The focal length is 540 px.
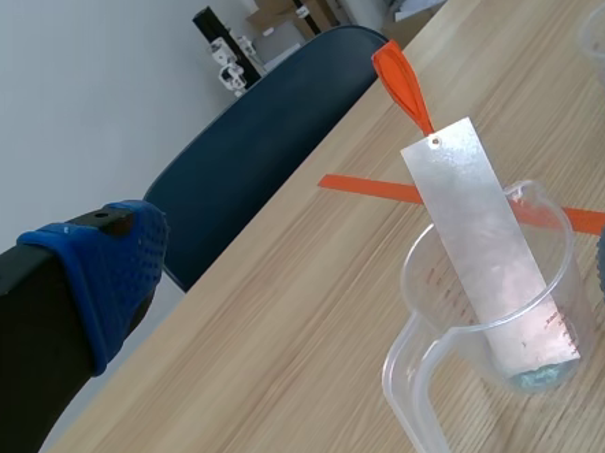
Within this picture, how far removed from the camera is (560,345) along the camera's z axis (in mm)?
265

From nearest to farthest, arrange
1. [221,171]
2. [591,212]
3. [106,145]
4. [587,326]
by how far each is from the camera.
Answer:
[587,326]
[591,212]
[221,171]
[106,145]

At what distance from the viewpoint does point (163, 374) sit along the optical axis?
0.524 meters

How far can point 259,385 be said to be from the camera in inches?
17.17

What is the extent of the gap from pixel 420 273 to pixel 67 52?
1.418m

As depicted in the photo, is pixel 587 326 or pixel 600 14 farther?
pixel 600 14

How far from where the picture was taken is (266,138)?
74.6 cm

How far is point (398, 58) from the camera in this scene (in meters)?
0.302

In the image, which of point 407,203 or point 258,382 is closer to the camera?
point 258,382

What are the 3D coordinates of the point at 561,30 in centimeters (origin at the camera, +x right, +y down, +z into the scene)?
(26.9, -20.3, 54.3)

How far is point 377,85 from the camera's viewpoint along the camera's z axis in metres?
0.707

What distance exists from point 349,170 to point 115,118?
1120 mm

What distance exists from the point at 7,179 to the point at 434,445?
115.7cm

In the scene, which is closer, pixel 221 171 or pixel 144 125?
pixel 221 171

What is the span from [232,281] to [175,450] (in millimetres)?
185

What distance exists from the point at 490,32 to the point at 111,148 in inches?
43.90

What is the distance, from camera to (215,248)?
0.701 m

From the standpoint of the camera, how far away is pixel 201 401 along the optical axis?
1.518 ft

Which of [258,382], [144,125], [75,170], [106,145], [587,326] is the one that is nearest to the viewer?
[587,326]

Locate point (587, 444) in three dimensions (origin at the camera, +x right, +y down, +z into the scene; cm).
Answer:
(14.5, 11.1, 26.2)

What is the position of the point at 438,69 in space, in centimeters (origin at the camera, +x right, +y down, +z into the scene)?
(16.3, -18.9, 63.8)

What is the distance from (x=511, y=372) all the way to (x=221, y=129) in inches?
21.70

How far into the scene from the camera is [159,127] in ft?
5.491
